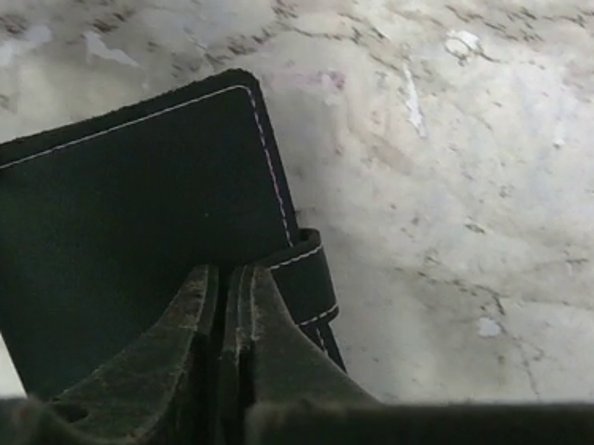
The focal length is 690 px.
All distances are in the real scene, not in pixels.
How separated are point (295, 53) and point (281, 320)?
0.300 ft

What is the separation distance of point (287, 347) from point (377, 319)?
0.098 m

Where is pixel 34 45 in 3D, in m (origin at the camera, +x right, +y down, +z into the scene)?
(-0.078, -0.052, 0.197)

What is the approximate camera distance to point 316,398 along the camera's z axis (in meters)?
0.079

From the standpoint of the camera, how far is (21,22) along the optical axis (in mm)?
196

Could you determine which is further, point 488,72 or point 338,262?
point 338,262

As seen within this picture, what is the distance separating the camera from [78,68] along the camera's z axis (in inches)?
7.68

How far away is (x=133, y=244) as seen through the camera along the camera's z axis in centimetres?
15.0

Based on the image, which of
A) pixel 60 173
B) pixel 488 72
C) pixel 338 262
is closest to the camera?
pixel 60 173

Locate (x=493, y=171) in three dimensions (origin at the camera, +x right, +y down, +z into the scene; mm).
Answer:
(49, -13, 174)

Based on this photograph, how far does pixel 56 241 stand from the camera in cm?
14.9

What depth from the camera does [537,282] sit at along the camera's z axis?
0.179 meters

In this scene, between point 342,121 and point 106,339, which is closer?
point 106,339

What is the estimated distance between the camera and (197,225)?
15.1 cm

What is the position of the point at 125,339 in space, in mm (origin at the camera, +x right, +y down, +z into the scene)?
(-39, 27, 156)

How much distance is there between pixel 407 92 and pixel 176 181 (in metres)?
0.065

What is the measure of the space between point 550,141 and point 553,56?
0.80 inches

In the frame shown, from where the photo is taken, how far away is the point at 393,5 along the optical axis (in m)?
0.169

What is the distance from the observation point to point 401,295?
0.189m

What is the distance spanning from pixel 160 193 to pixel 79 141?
20mm

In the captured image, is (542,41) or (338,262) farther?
(338,262)

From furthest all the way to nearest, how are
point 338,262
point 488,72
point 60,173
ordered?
1. point 338,262
2. point 488,72
3. point 60,173
